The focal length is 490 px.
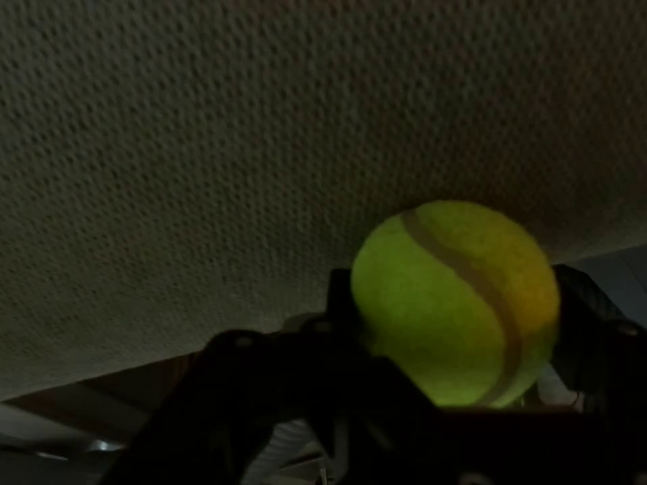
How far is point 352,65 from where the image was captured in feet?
0.40

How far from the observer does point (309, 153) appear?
137 millimetres

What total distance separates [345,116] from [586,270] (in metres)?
0.41

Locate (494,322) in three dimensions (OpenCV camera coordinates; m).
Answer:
(0.044, 0.021, 0.125)

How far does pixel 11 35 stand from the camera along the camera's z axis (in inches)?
4.79

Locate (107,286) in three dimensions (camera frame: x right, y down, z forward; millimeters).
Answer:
(-74, 15, 174)

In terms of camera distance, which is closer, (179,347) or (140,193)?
(140,193)

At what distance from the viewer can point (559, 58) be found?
0.12m

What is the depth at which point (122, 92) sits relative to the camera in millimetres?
127

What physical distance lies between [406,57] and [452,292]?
6.0 cm

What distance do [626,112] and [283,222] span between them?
0.10 m

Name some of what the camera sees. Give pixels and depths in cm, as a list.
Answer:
- yellow-green tennis ball [446,302]: 12.6 cm
- brown fabric [183,168]: 14.0 cm

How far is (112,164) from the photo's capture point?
0.14 m

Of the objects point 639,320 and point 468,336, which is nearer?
point 468,336

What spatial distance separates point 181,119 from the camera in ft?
0.43

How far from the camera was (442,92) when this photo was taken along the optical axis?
12.5cm

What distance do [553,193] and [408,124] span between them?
5.9cm

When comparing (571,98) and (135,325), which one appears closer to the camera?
(571,98)
